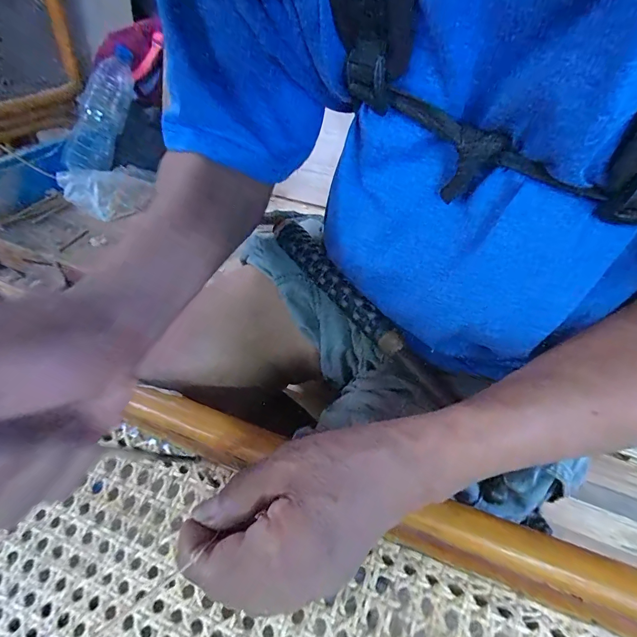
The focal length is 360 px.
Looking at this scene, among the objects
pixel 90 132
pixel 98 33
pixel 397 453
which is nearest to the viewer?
pixel 397 453

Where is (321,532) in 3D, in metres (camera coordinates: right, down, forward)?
(0.001, 0.097, 0.164)

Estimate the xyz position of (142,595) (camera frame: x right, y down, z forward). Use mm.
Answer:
(-104, 164, 214)

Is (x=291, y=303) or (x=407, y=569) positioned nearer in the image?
(x=407, y=569)

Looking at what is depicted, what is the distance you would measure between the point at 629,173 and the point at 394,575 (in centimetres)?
24.2

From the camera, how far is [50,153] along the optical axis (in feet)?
2.15

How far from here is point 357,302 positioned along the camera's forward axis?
1.032 ft

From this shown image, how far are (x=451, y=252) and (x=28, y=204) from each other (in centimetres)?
76.4

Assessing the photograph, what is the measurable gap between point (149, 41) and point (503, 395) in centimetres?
97.9

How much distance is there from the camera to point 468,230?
229mm

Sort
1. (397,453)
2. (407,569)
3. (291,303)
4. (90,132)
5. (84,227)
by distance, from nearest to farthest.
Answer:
1. (397,453)
2. (407,569)
3. (291,303)
4. (84,227)
5. (90,132)

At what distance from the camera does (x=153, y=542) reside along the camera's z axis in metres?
0.23

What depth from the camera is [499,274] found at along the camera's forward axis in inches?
8.92

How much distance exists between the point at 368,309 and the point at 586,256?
0.503 feet

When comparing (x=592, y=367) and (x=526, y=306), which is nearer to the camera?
(x=592, y=367)

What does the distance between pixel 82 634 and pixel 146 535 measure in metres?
0.06

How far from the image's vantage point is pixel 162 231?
0.22 metres

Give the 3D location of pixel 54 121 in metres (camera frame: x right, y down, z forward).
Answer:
(-0.604, -0.450, 0.828)

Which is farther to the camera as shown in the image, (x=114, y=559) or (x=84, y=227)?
(x=84, y=227)

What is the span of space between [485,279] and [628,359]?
85 mm

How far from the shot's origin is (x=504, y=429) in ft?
0.64

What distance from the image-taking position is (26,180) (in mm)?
654

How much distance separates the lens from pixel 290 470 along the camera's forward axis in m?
0.18
